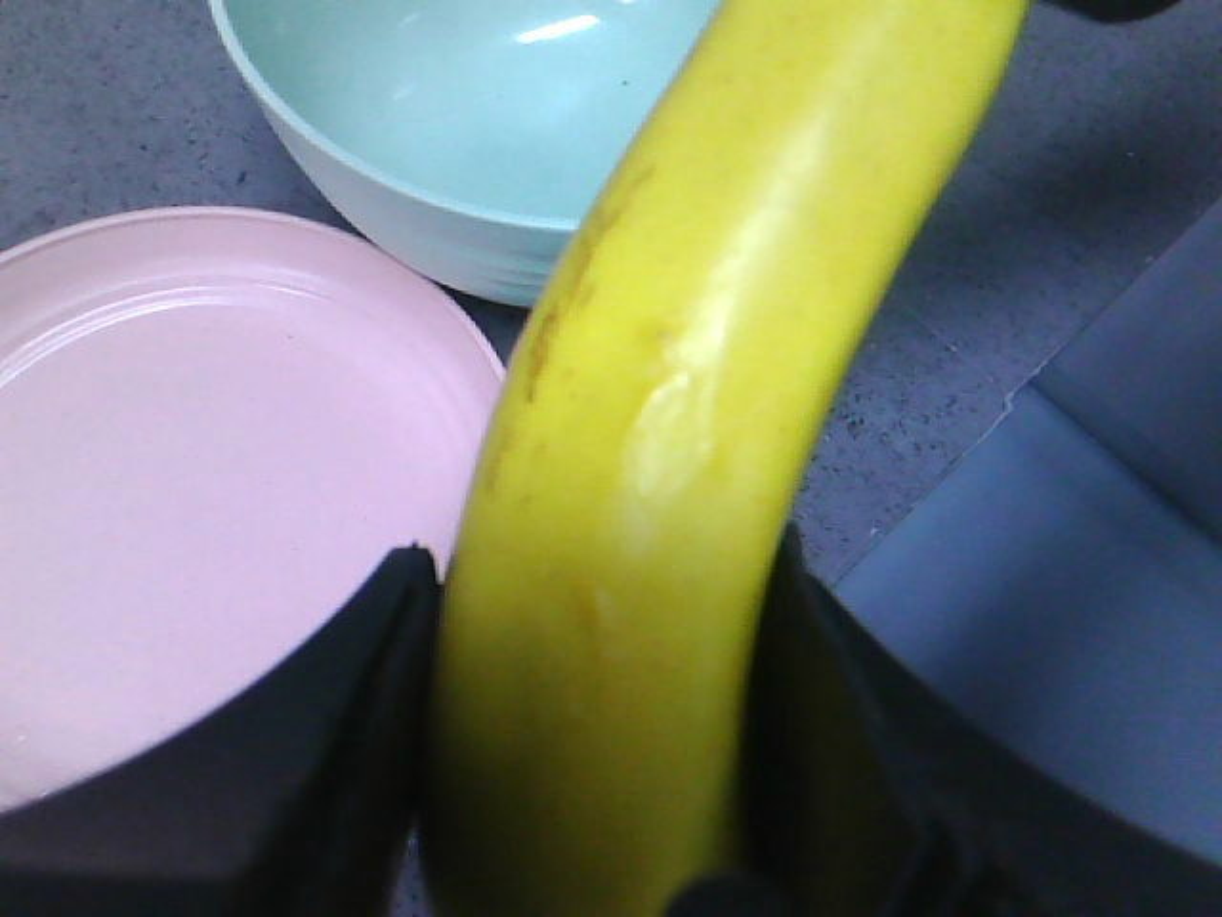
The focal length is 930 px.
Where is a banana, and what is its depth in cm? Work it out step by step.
Location: (709, 442)
Opposite edges: (510, 378), (798, 479)
Span in the image = sqrt((798 - 510)^2 + (479 - 378)^2) = 305 px
True span: about 3.5 cm
Distance = focal length * true span / span in the image = 930 * 3.5 / 305 = 10.7 cm
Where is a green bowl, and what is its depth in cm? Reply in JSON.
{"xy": [438, 115], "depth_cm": 34.2}
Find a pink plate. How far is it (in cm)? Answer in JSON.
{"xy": [172, 478], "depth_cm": 28.0}
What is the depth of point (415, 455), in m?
0.29
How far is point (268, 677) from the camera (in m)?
0.09
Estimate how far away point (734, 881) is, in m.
0.08
